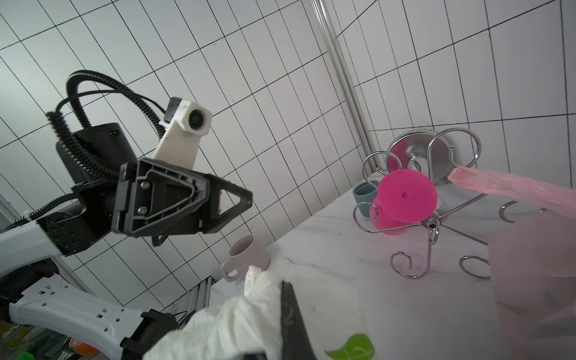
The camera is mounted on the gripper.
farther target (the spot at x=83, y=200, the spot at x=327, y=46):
The spot at x=327, y=46
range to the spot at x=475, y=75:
0.40 m
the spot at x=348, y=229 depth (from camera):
0.57 m
